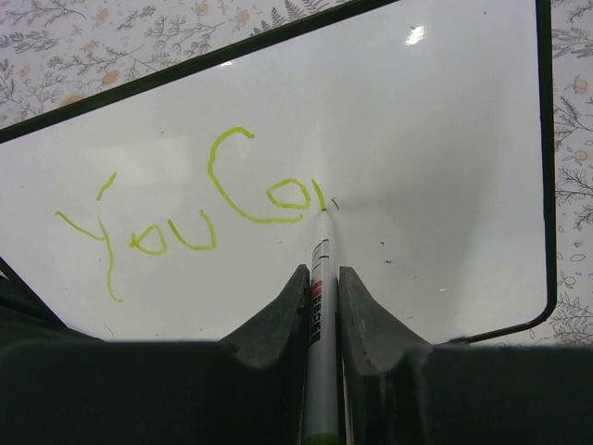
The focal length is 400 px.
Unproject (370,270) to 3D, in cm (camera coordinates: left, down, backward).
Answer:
(-4.3, 2.8, -23.2)

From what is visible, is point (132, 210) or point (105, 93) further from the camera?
point (132, 210)

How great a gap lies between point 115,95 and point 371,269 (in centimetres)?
15.6

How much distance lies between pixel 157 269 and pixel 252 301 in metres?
0.06

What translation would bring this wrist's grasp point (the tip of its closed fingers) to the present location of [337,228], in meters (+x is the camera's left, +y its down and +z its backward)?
(-0.011, -0.017, -0.069)

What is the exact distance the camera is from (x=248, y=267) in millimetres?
233

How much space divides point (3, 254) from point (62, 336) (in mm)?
60

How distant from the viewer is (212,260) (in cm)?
23.1

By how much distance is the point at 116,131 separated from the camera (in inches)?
7.51

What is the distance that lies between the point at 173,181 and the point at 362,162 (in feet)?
0.31

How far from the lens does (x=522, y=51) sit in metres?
0.17

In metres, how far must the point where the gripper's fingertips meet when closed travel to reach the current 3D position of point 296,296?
0.04

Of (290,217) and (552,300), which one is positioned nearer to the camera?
(290,217)

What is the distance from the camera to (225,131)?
18.9 cm

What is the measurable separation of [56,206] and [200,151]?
0.271ft

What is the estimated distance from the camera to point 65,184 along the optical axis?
207 millimetres

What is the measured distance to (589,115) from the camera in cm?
31.1

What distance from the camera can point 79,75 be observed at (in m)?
0.49

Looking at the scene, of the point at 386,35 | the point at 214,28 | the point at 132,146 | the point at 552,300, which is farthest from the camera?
the point at 214,28

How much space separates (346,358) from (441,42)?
0.14 metres

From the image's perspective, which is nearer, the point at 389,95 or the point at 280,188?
the point at 389,95

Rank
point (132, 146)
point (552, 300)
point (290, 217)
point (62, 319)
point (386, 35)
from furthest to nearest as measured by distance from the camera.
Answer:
point (62, 319) > point (552, 300) > point (290, 217) > point (132, 146) > point (386, 35)

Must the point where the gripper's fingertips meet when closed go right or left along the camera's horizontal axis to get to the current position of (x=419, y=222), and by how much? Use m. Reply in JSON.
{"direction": "right", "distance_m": 0.056}

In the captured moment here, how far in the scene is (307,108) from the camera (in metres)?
0.18

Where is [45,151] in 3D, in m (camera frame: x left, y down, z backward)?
(0.117, -0.033, -0.197)

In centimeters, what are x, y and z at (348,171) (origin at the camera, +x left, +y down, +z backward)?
(-2.6, -2.6, -19.9)

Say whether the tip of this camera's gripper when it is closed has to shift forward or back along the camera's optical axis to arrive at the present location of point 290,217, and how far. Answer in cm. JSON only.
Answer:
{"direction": "forward", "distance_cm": 6.6}
